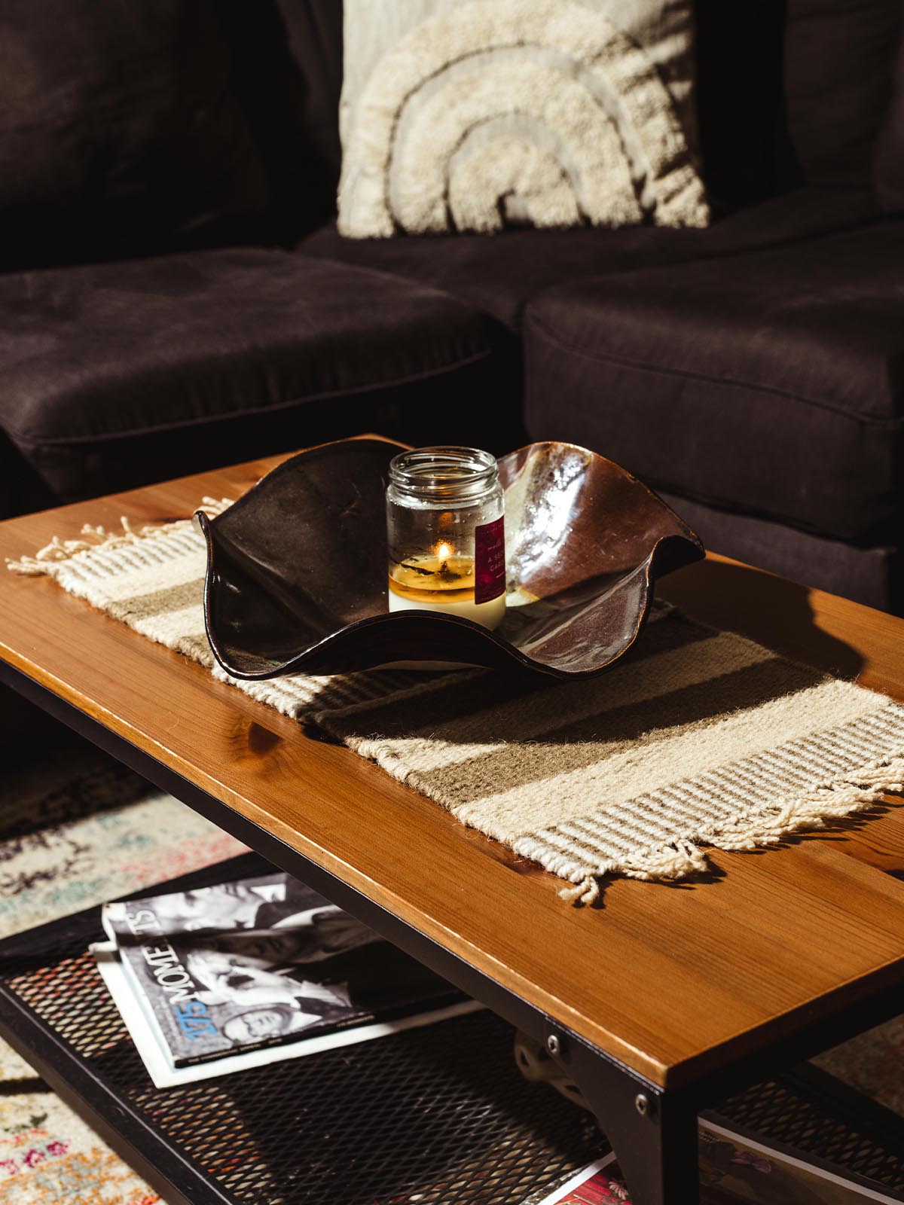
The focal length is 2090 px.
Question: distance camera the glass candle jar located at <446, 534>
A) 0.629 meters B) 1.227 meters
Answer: B

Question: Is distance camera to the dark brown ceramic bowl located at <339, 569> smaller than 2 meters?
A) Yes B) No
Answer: A

